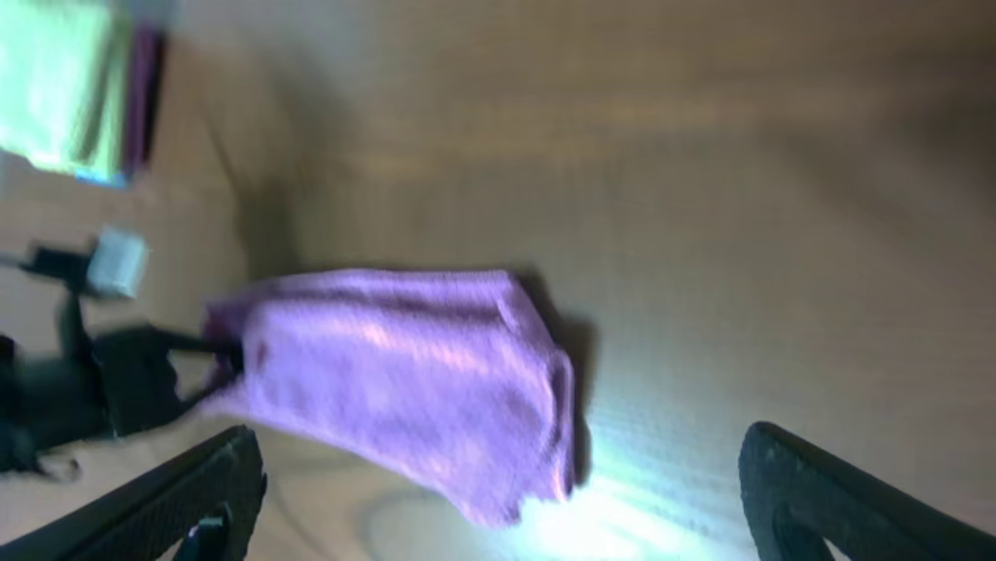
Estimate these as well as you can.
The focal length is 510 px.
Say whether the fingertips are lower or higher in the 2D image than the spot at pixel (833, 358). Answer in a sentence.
In the 2D image, the fingertips appear lower than the spot at pixel (833, 358).

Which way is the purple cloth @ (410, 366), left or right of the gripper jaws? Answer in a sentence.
Measured against the claw, the purple cloth @ (410, 366) lies left.

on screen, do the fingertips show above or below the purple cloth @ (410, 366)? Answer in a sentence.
In the frame, the fingertips are below the purple cloth @ (410, 366).

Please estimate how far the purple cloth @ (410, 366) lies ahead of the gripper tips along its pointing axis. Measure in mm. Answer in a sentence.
Projected onto the approach axis, the distance from the fingertips to the purple cloth @ (410, 366) comes to 173 mm.

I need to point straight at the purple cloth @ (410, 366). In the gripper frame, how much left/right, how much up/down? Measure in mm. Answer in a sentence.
The sideways and vertical offset from the gripper's axis to the purple cloth @ (410, 366) is 49 mm left and 97 mm down.

